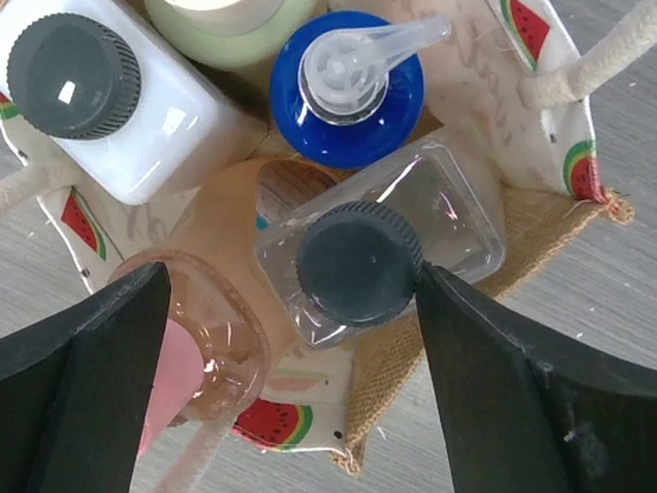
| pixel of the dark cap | (105, 100) |
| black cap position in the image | (369, 249) |
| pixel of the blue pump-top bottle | (351, 87) |
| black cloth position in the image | No black cloth visible. |
